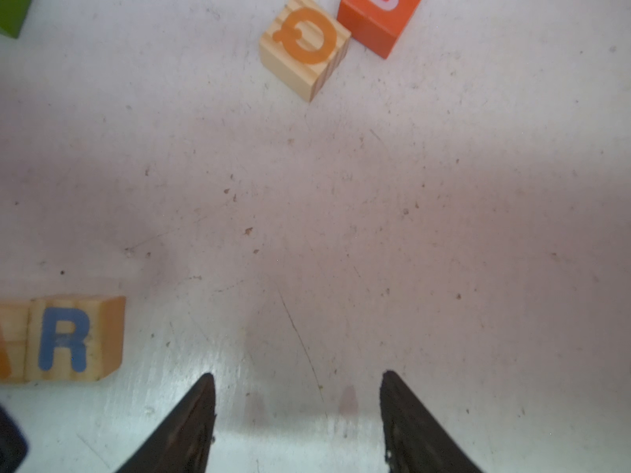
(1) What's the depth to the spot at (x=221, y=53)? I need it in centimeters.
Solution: Approximately 12.8 cm
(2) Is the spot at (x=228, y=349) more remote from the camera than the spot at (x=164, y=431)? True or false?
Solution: True
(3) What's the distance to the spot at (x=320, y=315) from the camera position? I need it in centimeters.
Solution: Approximately 12.6 cm
